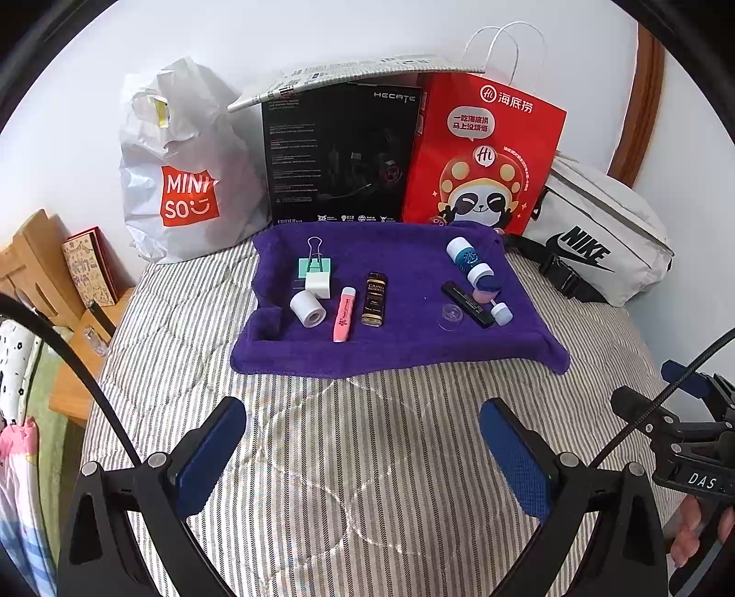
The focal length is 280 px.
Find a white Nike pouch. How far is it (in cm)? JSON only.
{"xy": [592, 234], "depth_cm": 34.7}
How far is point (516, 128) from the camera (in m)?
0.298
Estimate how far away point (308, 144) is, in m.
0.327
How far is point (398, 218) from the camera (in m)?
0.438
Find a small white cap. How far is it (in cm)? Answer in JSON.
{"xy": [501, 315], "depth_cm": 31.9}
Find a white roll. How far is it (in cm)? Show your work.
Pixel: (308, 309)
Endpoints: (296, 293), (319, 323)
Size in the image = √((319 - 296)² + (323 - 293)²) = 38 px
True size ≈ 4.2 cm
Depth = focal length × true size / size in the image = 280 × 4.2 / 38 = 30.9 cm
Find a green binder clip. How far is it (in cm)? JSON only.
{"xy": [313, 264], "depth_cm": 35.3}
